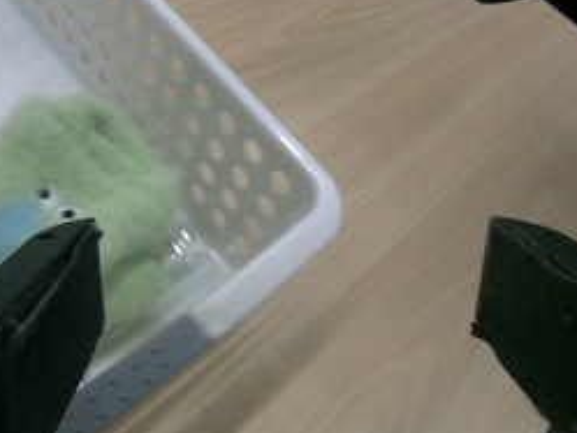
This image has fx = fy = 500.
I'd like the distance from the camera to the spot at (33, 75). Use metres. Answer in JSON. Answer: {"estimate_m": 0.248}
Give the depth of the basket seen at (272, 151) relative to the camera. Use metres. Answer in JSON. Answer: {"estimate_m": 0.172}
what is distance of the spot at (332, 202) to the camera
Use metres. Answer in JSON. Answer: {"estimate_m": 0.161}
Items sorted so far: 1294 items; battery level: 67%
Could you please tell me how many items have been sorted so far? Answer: 1294 items
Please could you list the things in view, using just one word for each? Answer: Basket, plush, table, gripper
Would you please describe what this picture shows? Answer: A white basket with rows of holes holds a fuzzy light green item with small dark eye-like dots, on a wood-grain surface between dark gripper fingers.
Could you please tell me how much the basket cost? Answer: I'm sorry, but the photo doesn't show what the basket cost.
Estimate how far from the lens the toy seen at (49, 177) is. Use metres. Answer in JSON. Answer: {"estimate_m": 0.174}
